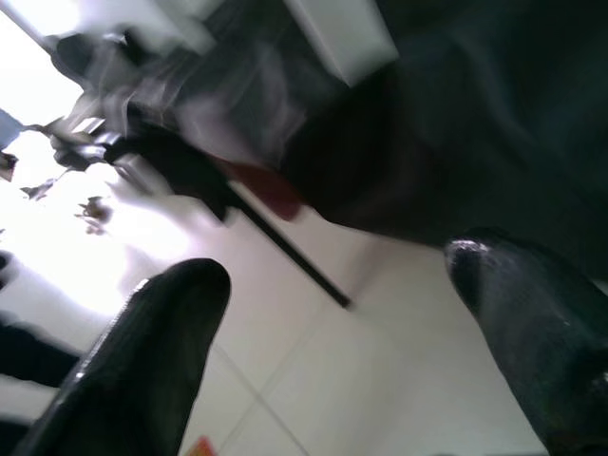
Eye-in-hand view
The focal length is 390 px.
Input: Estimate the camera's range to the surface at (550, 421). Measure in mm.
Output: 67 mm.
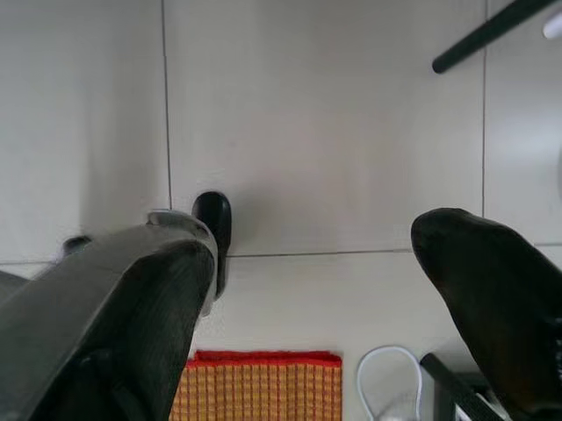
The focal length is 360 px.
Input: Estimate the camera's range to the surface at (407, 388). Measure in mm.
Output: 673 mm.
